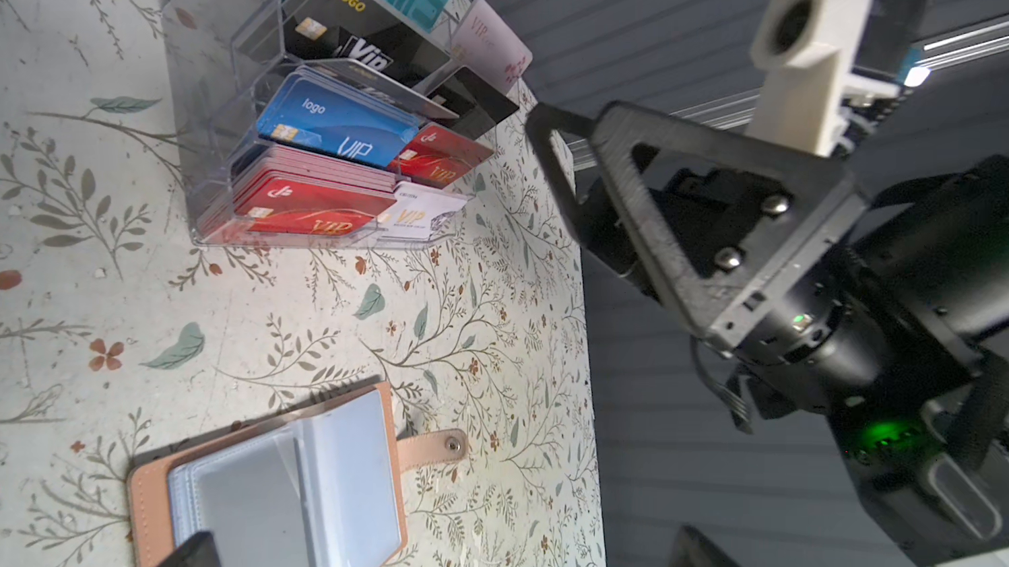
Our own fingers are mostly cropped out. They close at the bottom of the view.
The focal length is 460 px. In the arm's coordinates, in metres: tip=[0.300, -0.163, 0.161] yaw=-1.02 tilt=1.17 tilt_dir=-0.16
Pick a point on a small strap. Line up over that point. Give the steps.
Small strap: at (435, 447)
Going straight down, the gripper lands at: (101, 512)
Error right in the picture ≈ 0.194 m
Error up in the picture ≈ 0.021 m
Picture right, in the arm's axes = (cos(yaw), sin(yaw)) = (cos(-1.02), sin(-1.02)) = (0.523, -0.852)
Picture up, in the arm's axes = (-sin(yaw), cos(yaw)) = (0.852, 0.523)
Move = error right * picture right + error up * picture up = 0.194 * (0.523, -0.852) + 0.021 * (0.852, 0.523) = (0.119, -0.154) m
Target = tip + move = (0.300, -0.163) + (0.119, -0.154) = (0.419, -0.317) m
Length of the move = sqrt(0.119^2 + (-0.154)^2) = 0.195 m
Lined up already (within 0.02 m)? 0.195 >= 0.02, so no
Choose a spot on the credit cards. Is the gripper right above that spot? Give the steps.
Credit cards: at (334, 122)
Going straight down, the gripper lands at: (101, 512)
Error right in the picture ≈ 0.037 m
Error up in the picture ≈ 0.156 m
Picture right, in the arm's axes = (cos(yaw), sin(yaw)) = (cos(-1.02), sin(-1.02)) = (0.523, -0.852)
Picture up, in the arm's axes = (-sin(yaw), cos(yaw)) = (0.852, 0.523)
Move = error right * picture right + error up * picture up = 0.037 * (0.523, -0.852) + 0.156 * (0.852, 0.523) = (0.152, 0.050) m
Target = tip + move = (0.300, -0.163) + (0.152, 0.050) = (0.452, -0.113) m
Length of the move = sqrt(0.152^2 + 0.050^2) = 0.160 m
Lined up (within 0.02 m)? 0.160 >= 0.02, so no
